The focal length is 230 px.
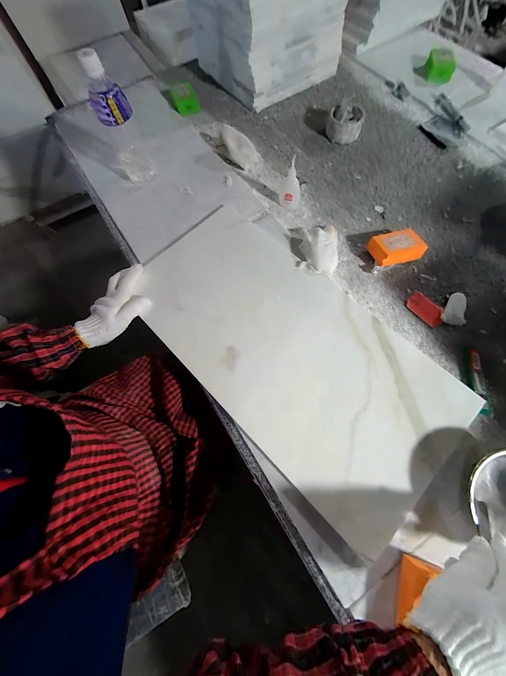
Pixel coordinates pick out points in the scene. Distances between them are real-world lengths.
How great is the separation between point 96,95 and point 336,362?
641 mm

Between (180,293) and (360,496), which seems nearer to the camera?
(360,496)

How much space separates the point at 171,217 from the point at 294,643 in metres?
0.697

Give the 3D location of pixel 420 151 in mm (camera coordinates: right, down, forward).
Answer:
(415, -459, 580)

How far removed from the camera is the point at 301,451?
0.364 m

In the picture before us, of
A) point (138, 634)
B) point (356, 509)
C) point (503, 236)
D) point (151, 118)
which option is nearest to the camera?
point (356, 509)

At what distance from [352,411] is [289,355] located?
13.3cm

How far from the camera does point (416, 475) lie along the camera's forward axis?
34.1 centimetres

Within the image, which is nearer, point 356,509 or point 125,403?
point 356,509

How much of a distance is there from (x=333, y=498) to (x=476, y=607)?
6.01 inches

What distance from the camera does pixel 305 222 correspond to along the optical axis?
526 mm

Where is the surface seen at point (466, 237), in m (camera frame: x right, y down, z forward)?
(0.456, -0.215, 0.502)

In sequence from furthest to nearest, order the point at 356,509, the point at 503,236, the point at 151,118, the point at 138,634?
the point at 151,118 > the point at 503,236 > the point at 138,634 > the point at 356,509

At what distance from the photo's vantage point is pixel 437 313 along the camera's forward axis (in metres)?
0.445

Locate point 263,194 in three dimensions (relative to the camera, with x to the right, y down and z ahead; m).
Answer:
(0.025, -0.336, 0.551)

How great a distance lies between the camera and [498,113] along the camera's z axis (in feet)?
2.096

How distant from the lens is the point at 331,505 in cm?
33.7

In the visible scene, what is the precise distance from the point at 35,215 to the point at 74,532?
6.829ft

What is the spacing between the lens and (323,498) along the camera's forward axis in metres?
0.339

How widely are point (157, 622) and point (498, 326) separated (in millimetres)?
838

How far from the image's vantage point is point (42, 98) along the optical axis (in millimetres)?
1250

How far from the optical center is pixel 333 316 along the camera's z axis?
1.389 feet

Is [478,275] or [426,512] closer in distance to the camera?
[426,512]
